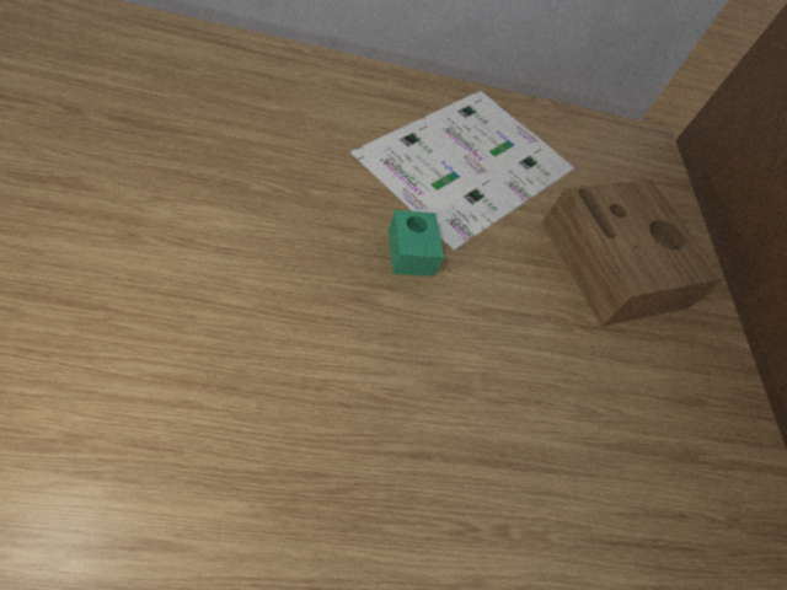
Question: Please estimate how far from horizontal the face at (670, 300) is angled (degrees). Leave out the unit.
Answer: 90

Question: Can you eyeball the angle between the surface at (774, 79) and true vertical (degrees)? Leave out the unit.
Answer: 0

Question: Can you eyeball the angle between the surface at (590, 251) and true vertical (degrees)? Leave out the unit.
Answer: 0

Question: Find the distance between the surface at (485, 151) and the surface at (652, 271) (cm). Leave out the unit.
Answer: 31.2

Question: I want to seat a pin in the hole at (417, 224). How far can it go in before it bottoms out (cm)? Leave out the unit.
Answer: 2.1

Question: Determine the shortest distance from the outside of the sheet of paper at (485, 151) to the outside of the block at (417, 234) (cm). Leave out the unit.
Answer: 0.9

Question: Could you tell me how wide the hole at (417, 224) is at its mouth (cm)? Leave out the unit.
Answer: 2.7

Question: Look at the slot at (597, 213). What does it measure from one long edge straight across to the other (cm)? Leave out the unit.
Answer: 1.9

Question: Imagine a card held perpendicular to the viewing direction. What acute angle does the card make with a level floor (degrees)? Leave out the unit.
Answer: 36

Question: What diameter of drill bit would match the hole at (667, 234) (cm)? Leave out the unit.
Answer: 5.1

